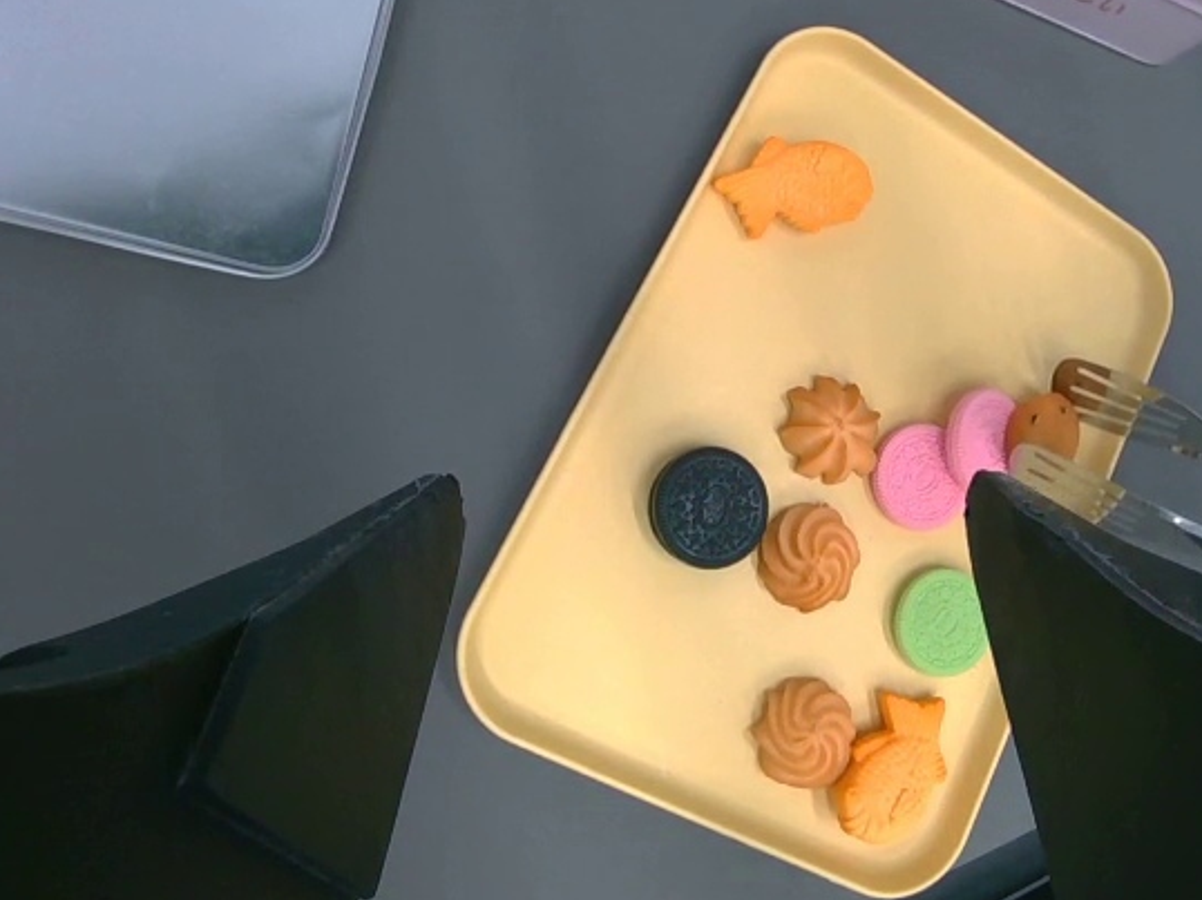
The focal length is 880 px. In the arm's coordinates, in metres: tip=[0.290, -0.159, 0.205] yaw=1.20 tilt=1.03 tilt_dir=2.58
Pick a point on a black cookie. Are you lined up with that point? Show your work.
Black cookie: at (707, 494)
Going straight down, the gripper lands at: (572, 497)
Gap right in the picture ≈ 0.049 m
Gap up in the picture ≈ 0.001 m
Picture right, in the arm's axes = (cos(yaw), sin(yaw)) = (cos(1.20), sin(1.20)) = (0.362, 0.932)
Picture up, in the arm's axes = (-sin(yaw), cos(yaw)) = (-0.932, 0.362)
Move = gap right × picture right + gap up × picture up = 0.049 × (0.362, 0.932) + 0.001 × (-0.932, 0.362) = (0.017, 0.046) m
Target = tip + move = (0.290, -0.159) + (0.017, 0.046) = (0.307, -0.113) m
Distance to move = √(0.017² + 0.046²) = 0.049 m
Lined up (within 0.02 m)? 0.049 ≥ 0.02, so no
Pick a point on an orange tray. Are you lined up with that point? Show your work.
Orange tray: at (622, 662)
Going straight down, the gripper lands at: (572, 497)
Gap right in the picture ≈ 0.020 m
Gap up in the picture ≈ -0.061 m
Picture right, in the arm's axes = (cos(yaw), sin(yaw)) = (cos(1.20), sin(1.20)) = (0.362, 0.932)
Picture up, in the arm's axes = (-sin(yaw), cos(yaw)) = (-0.932, 0.362)
Move = gap right × picture right + gap up × picture up = 0.020 × (0.362, 0.932) + (-0.061) × (-0.932, 0.362) = (0.064, -0.003) m
Target = tip + move = (0.290, -0.159) + (0.064, -0.003) = (0.354, -0.162) m
Distance to move = √(0.064² + (-0.003)²) = 0.064 m
Lined up (within 0.02 m)? 0.064 ≥ 0.02, so no
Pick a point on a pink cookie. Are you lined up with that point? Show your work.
Pink cookie: at (914, 492)
Going straight down, the gripper lands at: (572, 497)
Gap right in the picture ≈ 0.140 m
Gap up in the picture ≈ 0.002 m
Picture right, in the arm's axes = (cos(yaw), sin(yaw)) = (cos(1.20), sin(1.20)) = (0.362, 0.932)
Picture up, in the arm's axes = (-sin(yaw), cos(yaw)) = (-0.932, 0.362)
Move = gap right × picture right + gap up × picture up = 0.140 × (0.362, 0.932) + 0.002 × (-0.932, 0.362) = (0.049, 0.131) m
Target = tip + move = (0.290, -0.159) + (0.049, 0.131) = (0.339, -0.028) m
Distance to move = √(0.049² + 0.131²) = 0.140 m
Lined up (within 0.02 m)? 0.140 ≥ 0.02, so no
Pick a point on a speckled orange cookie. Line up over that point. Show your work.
Speckled orange cookie: at (890, 778)
Going straight down, the gripper lands at: (572, 497)
Gap right in the picture ≈ 0.123 m
Gap up in the picture ≈ -0.108 m
Picture right, in the arm's axes = (cos(yaw), sin(yaw)) = (cos(1.20), sin(1.20)) = (0.362, 0.932)
Picture up, in the arm's axes = (-sin(yaw), cos(yaw)) = (-0.932, 0.362)
Move = gap right × picture right + gap up × picture up = 0.123 × (0.362, 0.932) + (-0.108) × (-0.932, 0.362) = (0.145, 0.076) m
Target = tip + move = (0.290, -0.159) + (0.145, 0.076) = (0.435, -0.083) m
Distance to move = √(0.145² + 0.076²) = 0.164 m
Lined up already (within 0.02 m)? 0.164 ≥ 0.02, so no
